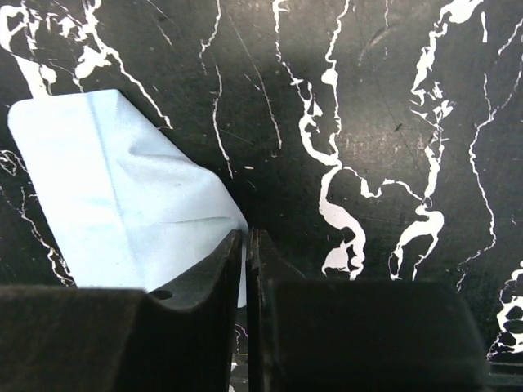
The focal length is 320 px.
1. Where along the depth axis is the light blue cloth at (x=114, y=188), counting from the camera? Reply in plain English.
The light blue cloth at (x=114, y=188) sits about 177mm away.
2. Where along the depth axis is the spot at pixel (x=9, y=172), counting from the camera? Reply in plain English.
The spot at pixel (x=9, y=172) sits about 179mm away.
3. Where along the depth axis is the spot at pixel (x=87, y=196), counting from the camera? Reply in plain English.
The spot at pixel (x=87, y=196) sits about 180mm away.
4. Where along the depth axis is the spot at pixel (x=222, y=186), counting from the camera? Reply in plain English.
The spot at pixel (x=222, y=186) sits about 166mm away.
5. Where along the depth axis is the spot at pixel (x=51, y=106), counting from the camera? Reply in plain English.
The spot at pixel (x=51, y=106) sits about 161mm away.
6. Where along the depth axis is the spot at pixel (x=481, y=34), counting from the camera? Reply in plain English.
The spot at pixel (x=481, y=34) sits about 131mm away.
